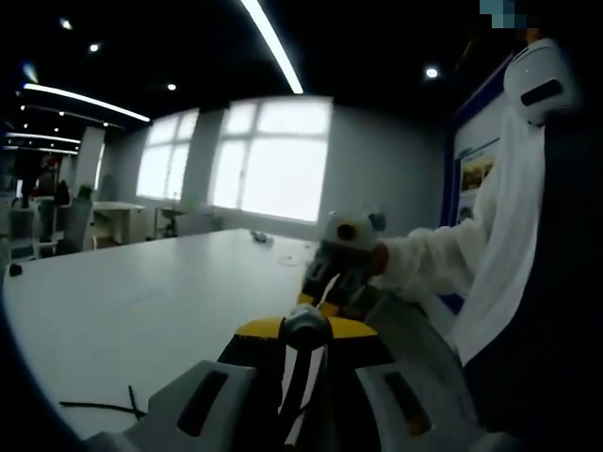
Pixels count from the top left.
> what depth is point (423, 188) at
around 220 centimeters
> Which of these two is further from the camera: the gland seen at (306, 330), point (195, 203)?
point (195, 203)
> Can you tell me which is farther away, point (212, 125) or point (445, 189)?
point (212, 125)
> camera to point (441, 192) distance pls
around 215 centimeters
